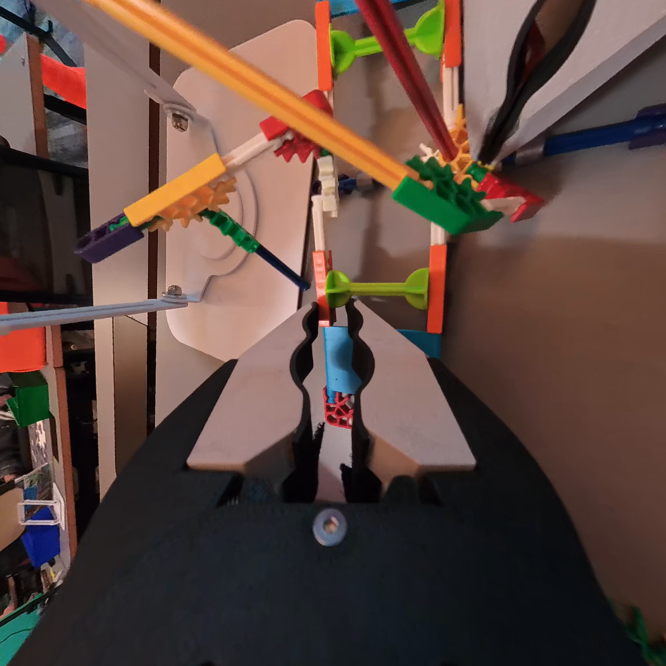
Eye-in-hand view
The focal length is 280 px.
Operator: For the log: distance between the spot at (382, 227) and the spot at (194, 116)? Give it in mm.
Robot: 167 millimeters
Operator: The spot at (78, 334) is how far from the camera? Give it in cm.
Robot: 162.5 centimeters
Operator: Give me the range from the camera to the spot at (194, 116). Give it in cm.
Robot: 20.2 centimeters
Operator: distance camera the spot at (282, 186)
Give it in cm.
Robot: 18.4 centimeters
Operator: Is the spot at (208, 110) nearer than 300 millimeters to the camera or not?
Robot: yep
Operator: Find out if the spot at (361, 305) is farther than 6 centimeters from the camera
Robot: yep
